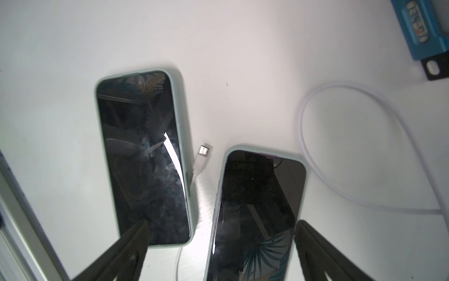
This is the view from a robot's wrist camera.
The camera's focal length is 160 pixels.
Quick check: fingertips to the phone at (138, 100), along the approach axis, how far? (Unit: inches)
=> 2.9
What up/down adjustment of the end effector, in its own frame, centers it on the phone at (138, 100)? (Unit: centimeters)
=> up 5.4
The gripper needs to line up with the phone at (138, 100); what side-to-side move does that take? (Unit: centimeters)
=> left 7.3
